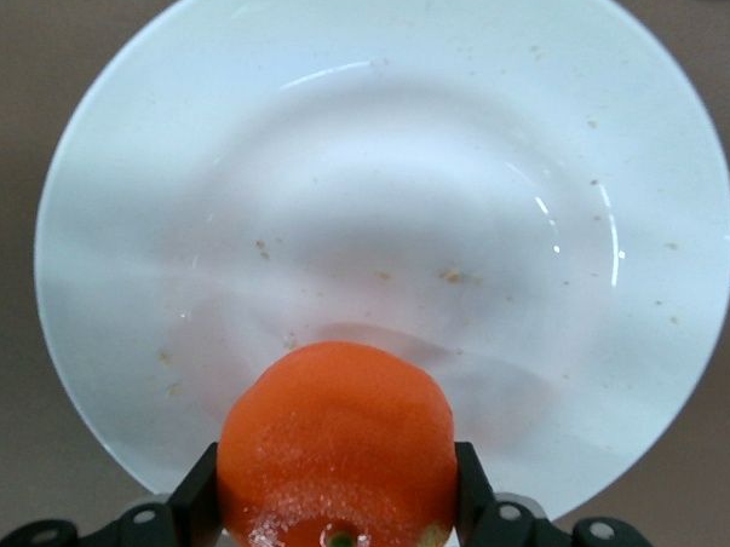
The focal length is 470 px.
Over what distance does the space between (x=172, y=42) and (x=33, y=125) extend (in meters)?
0.064

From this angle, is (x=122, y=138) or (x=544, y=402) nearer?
(x=122, y=138)

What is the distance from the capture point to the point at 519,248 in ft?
0.522

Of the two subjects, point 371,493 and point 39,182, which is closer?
point 371,493

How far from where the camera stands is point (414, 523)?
12.0cm

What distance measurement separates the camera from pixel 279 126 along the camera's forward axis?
14.7 cm

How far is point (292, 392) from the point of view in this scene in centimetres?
13.2

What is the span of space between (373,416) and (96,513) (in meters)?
0.187

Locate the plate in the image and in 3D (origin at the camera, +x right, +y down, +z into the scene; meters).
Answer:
[404,194], at (0.013, -0.026, 0.156)

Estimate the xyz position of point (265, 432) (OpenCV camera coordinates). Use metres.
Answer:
(-0.027, 0.043, 0.125)

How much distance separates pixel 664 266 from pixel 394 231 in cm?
8.8

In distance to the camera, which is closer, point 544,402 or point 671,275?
point 671,275

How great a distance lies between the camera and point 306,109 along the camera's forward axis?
0.146m

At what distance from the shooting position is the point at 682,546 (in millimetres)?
216

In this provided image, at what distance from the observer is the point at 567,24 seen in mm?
129

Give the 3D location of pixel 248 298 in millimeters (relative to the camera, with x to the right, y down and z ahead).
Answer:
(-41, 9, 166)

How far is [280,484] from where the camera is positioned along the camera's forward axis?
119 mm

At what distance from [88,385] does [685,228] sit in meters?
0.206
